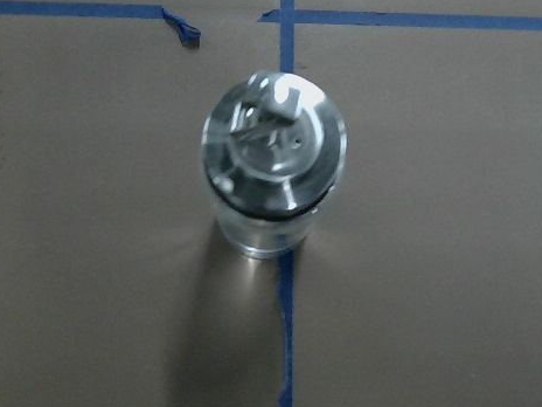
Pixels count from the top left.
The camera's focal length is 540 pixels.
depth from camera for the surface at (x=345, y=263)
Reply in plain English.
The surface at (x=345, y=263) has a depth from the camera of 13.9 in.
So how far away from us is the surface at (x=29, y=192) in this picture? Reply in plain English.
Measured from the camera, the surface at (x=29, y=192) is 13.8 in away.
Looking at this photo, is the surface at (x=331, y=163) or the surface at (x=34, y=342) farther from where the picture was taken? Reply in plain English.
Between the surface at (x=331, y=163) and the surface at (x=34, y=342), the object deeper in the scene is the surface at (x=34, y=342).
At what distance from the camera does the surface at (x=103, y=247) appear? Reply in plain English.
The depth of the surface at (x=103, y=247) is 13.7 in.
